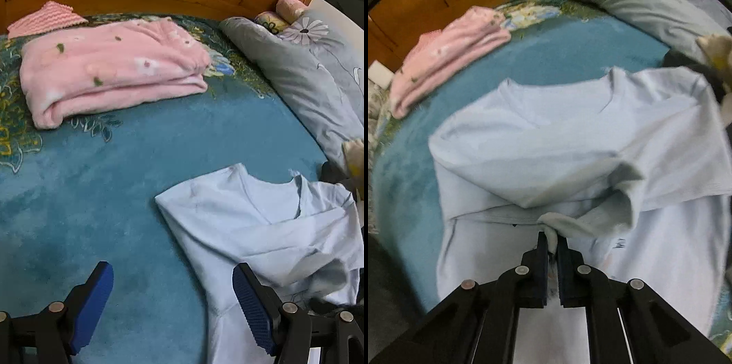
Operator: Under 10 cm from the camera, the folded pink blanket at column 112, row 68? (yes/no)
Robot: No
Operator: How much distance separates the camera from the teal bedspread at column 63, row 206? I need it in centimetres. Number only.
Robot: 20.0
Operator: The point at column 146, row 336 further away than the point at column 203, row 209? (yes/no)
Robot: No
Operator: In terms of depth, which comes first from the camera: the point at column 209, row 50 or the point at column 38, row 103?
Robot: point at column 38, row 103
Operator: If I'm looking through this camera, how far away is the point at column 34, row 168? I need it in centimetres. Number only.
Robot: 20.7
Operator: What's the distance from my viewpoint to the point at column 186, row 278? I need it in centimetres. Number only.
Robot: 20.8
